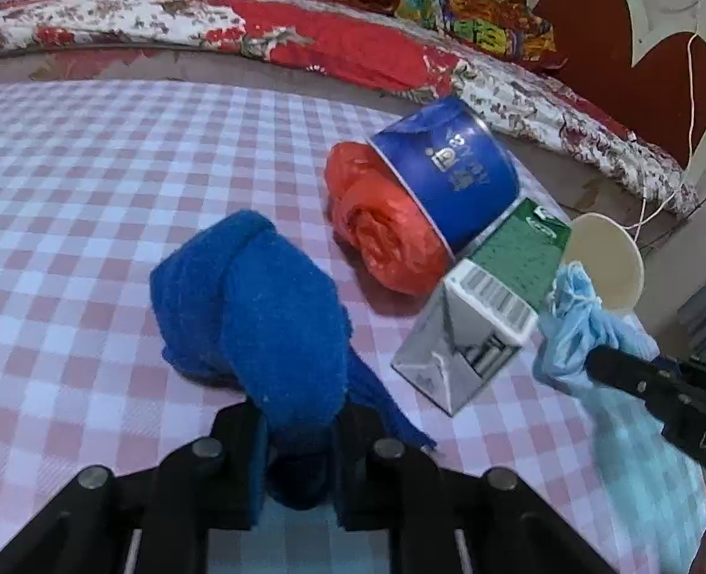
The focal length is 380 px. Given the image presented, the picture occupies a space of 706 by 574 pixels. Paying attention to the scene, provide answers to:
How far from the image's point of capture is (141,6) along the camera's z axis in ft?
1.001

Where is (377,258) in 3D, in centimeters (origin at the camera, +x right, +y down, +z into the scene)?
(1.1, -1.3, 16.6)

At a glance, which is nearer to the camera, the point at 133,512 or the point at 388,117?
the point at 133,512

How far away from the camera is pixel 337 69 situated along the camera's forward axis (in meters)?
0.388

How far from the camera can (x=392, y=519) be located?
0.065 metres

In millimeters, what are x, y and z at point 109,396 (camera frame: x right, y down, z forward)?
(-88, 41, 113)

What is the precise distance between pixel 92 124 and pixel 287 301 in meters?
0.280

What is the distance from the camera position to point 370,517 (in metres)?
0.065

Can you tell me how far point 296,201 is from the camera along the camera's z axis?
0.753ft

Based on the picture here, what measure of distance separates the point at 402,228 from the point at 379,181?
27 millimetres

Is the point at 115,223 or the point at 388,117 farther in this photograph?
the point at 388,117

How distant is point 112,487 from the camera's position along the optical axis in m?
0.057

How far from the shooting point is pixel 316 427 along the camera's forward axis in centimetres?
9.4

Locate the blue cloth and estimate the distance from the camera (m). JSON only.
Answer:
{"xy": [258, 317], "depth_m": 0.092}

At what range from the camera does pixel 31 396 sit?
0.098m

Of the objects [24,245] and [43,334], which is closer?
[43,334]

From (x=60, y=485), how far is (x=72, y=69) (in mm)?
467

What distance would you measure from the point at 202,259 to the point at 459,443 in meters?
0.124
